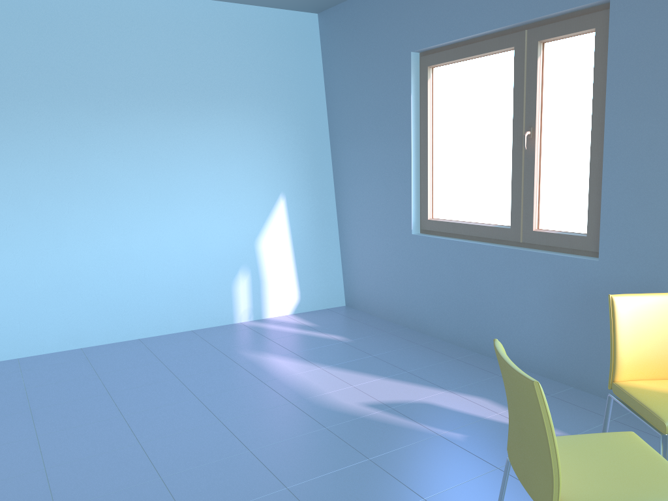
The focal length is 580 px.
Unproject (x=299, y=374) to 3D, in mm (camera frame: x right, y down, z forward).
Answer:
(-208, 735, 3441)

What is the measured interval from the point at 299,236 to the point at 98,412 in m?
2.27

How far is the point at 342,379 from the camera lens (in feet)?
10.9

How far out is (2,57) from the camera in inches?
147

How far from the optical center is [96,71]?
4.02 m

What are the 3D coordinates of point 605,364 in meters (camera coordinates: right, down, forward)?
(1.39, 0.59, 2.96)

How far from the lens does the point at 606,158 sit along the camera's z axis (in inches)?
112

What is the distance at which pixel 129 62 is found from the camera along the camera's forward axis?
414cm

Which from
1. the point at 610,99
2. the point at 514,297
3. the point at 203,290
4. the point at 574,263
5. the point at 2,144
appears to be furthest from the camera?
the point at 203,290

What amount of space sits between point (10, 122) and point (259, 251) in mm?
1937

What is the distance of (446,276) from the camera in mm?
3907

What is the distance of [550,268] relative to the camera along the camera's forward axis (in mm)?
3187

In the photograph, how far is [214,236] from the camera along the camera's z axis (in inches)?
175

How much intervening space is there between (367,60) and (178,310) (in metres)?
2.37

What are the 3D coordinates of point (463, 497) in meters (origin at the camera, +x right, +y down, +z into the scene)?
(0.48, 0.92, 2.15)

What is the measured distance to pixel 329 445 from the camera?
2.56 m

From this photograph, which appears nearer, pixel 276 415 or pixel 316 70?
pixel 276 415

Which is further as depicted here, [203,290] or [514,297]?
[203,290]

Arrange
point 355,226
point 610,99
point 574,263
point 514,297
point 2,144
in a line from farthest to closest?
point 355,226 → point 2,144 → point 514,297 → point 574,263 → point 610,99

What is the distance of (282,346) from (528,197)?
1879mm

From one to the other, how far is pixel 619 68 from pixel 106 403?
3082 mm

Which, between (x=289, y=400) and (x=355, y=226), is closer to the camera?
(x=289, y=400)

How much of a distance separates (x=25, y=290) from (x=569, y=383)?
11.2 feet
